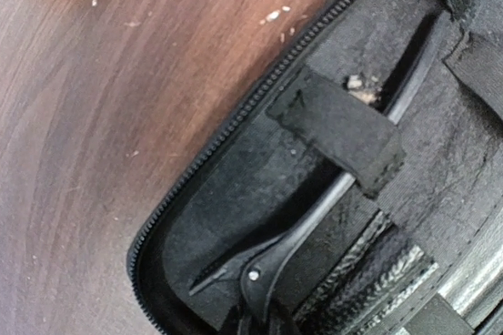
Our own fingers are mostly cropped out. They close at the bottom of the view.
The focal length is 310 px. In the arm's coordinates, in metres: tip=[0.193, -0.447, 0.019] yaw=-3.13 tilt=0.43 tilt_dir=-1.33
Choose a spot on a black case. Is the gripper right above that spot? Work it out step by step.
Black case: at (410, 274)
Spot straight below the gripper: (259, 318)
Offset right in the image ≈ 0.049 m
Offset up in the image ≈ 0.015 m
Image right, in the arm's axes = (cos(yaw), sin(yaw)) = (cos(-3.13), sin(-3.13)) = (-1.000, -0.012)
Image up, in the arm's axes = (-sin(yaw), cos(yaw)) = (0.012, -1.000)
Move = offset right × image right + offset up × image up = 0.049 × (-1.000, -0.012) + 0.015 × (0.012, -1.000) = (-0.049, -0.016) m
New position = tip + move = (0.193, -0.447) + (-0.049, -0.016) = (0.144, -0.463) m
Length of the move = √((-0.049)² + (-0.016)²) = 0.052 m
Lined up (within 0.02 m)? 0.052 ≥ 0.02, so no
